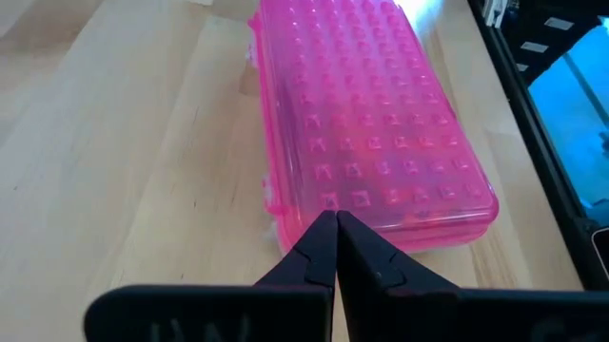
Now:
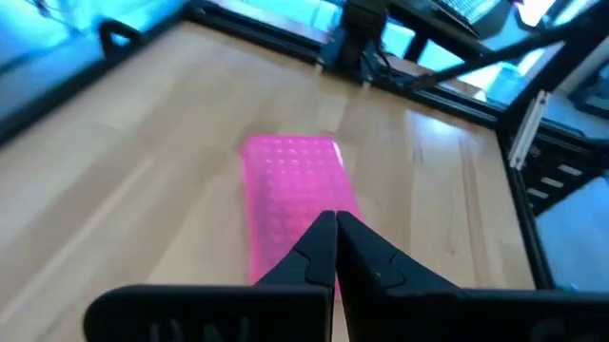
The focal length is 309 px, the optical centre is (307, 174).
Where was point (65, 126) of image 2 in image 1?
out of view
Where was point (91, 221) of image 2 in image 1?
out of view
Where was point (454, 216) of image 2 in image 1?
hidden
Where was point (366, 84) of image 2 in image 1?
out of view
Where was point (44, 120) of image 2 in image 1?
out of view
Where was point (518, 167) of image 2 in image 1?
[496, 24]
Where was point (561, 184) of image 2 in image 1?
[545, 47]
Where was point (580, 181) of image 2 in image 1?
[569, 38]
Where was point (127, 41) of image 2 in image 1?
out of view
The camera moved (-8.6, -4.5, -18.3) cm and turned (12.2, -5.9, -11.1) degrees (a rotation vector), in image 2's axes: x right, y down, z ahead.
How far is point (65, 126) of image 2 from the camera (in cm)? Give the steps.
In image 1: out of view, so can't triangulate
Estimated depth ≈ 41.1 cm
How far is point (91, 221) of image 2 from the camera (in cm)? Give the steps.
In image 1: out of view, so can't triangulate
Estimated depth ≈ 33.9 cm
